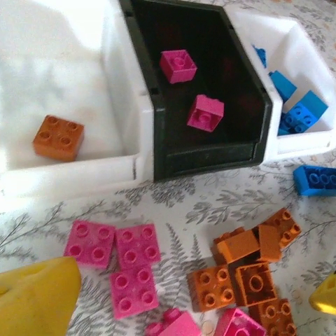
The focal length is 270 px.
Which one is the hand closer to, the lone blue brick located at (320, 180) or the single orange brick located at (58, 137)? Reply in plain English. That's the single orange brick.
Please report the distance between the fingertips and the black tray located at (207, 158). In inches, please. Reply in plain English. Around 6.6 in to the black tray located at (207, 158).
